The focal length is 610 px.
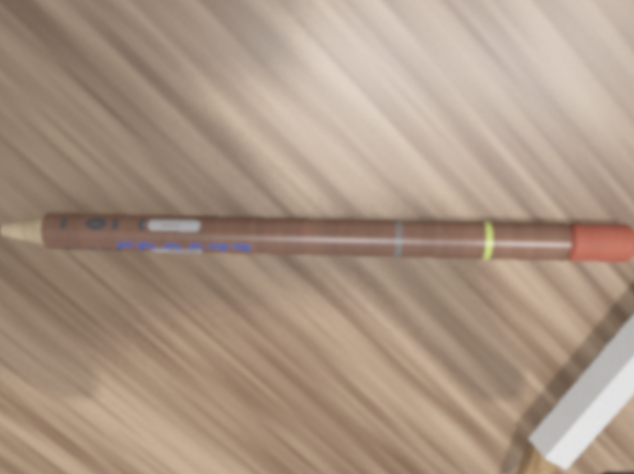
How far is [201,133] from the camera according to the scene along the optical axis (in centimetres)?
11.7

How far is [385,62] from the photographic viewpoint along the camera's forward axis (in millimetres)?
111

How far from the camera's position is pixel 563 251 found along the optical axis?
0.368 feet

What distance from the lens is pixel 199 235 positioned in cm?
11.6

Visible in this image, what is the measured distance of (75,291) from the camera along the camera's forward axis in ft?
0.424

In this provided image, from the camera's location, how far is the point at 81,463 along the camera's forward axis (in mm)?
144

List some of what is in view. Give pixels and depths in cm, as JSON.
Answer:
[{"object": "pen", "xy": [329, 237], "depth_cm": 11.4}]
